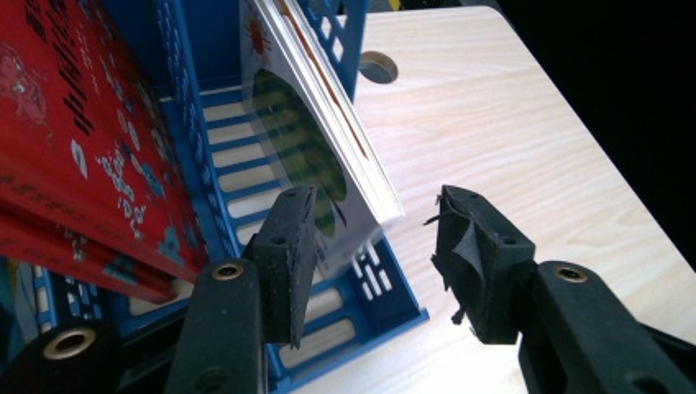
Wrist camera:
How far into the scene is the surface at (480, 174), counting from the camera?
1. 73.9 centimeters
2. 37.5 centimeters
2. 37.5 centimeters
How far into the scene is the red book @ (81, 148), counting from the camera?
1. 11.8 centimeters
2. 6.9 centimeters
1. 11.8 centimeters
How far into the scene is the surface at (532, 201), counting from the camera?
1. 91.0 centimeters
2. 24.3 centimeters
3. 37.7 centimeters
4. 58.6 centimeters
3. 37.7 centimeters
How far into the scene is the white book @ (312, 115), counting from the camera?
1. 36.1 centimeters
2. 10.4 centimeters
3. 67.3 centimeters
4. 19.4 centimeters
4. 19.4 centimeters
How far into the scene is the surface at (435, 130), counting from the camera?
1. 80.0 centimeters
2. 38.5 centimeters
2. 38.5 centimeters
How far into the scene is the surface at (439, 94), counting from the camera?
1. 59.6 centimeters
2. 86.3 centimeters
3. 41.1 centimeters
3. 41.1 centimeters
